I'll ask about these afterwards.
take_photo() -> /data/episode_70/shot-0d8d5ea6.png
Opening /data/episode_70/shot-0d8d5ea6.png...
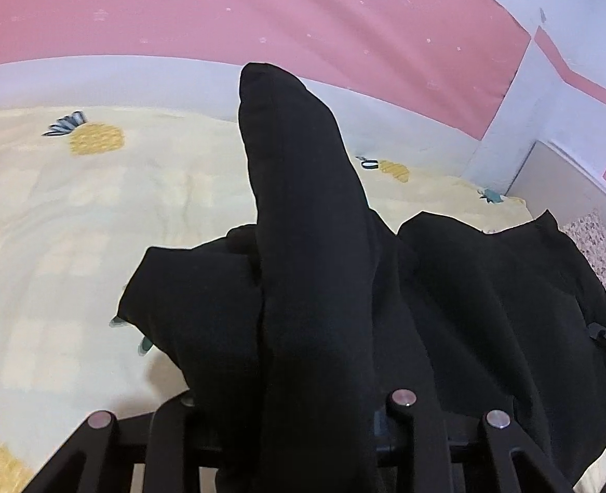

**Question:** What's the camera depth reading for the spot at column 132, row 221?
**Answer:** 410 mm.

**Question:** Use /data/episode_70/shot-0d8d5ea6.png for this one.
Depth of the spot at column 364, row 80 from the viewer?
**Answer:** 711 mm.

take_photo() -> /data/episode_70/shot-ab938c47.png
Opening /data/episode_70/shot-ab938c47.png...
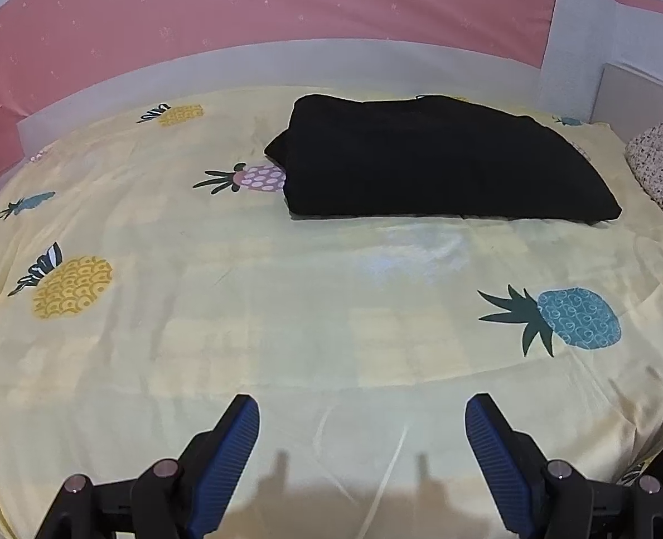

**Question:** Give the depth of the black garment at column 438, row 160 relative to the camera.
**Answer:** 416 mm.

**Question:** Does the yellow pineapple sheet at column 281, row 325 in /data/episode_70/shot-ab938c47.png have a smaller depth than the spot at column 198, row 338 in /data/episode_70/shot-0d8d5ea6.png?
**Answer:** No.

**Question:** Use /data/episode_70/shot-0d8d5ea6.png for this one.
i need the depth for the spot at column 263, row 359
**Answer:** 82 mm.

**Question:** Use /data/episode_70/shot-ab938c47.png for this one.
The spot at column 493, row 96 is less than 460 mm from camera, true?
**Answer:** No.

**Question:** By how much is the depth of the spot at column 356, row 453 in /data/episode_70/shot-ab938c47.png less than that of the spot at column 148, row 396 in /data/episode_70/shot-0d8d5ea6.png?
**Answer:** 65 mm.

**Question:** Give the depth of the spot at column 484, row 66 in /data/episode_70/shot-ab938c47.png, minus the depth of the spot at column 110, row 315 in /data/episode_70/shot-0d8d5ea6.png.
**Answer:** 568 mm.

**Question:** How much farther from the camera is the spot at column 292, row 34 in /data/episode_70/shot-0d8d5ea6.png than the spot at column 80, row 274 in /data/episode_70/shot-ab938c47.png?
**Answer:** 273 mm.

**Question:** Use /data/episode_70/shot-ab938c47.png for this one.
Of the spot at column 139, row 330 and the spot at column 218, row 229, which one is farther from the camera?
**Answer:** The spot at column 218, row 229.

